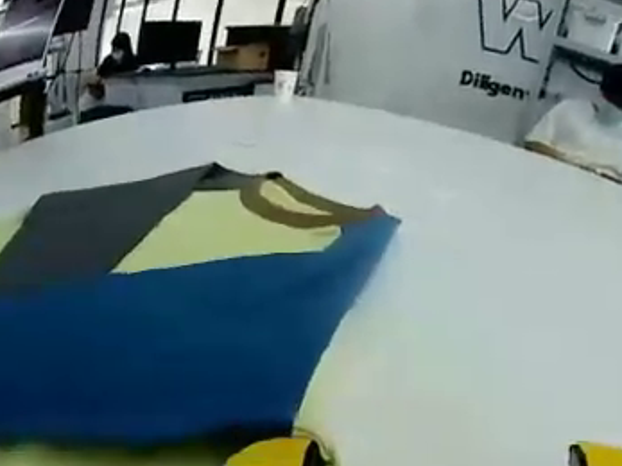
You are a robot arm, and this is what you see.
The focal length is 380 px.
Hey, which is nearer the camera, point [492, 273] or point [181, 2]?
point [492, 273]
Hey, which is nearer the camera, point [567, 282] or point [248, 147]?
point [567, 282]
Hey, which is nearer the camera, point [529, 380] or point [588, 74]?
point [529, 380]
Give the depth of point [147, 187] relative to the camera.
0.340 m
